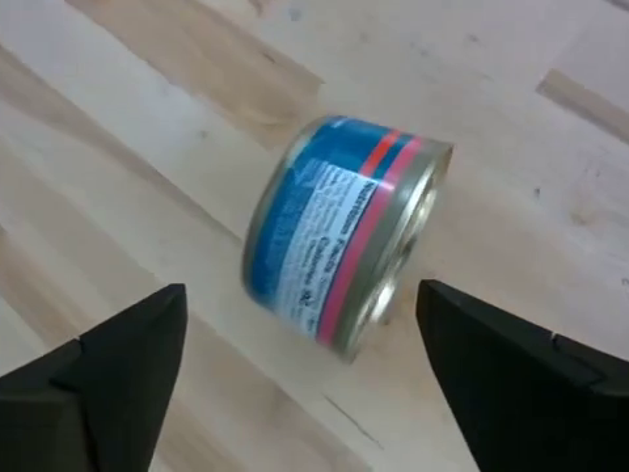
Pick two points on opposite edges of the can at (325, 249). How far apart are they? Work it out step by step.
Actual size ≈ 6.9 cm
Opposite edges: (293, 325), (379, 126)
Apparent size = sqrt((379 - 293)^2 + (325 - 126)^2) = 217 px
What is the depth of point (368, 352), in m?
0.198
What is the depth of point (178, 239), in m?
0.228
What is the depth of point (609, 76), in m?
0.173
